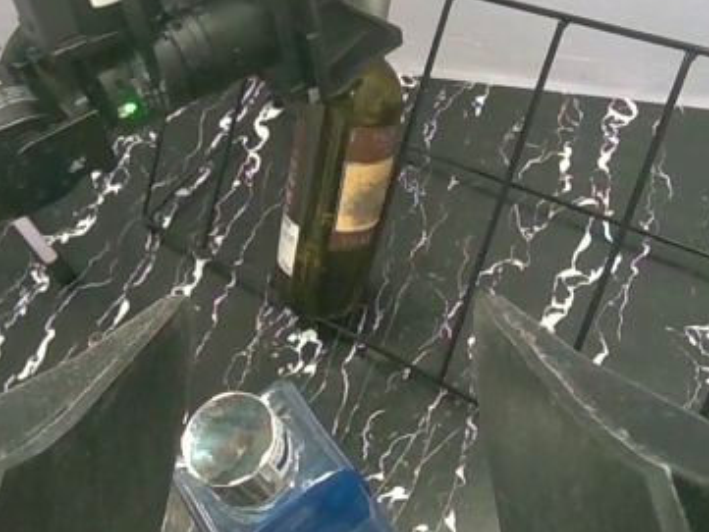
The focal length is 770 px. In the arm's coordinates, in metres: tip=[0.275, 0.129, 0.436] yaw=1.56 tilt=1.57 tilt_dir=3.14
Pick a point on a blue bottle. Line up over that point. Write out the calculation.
Blue bottle: pixel (291, 523)
Where the gripper would land: below the image
Error right in the image ≈ -0.051 m
Error up in the image ≈ 0.011 m
Image right, in the arm's axes = (cos(yaw), sin(yaw)) = (cos(1.56), sin(1.56)) = (0.011, 1.000)
Image up, in the arm's axes = (-sin(yaw), cos(yaw)) = (-1.000, 0.011)
Move = error right × image right + error up × image up = -0.051 × (0.011, 1.000) + 0.011 × (-1.000, 0.011) = (-0.012, -0.051) m
Target = tip + move = (0.275, 0.129) + (-0.012, -0.051) = (0.263, 0.078) m
Distance to move = √((-0.012)² + (-0.051)²) = 0.052 m
Already lined up (within 0.02 m)? 0.052 ≥ 0.02, so no
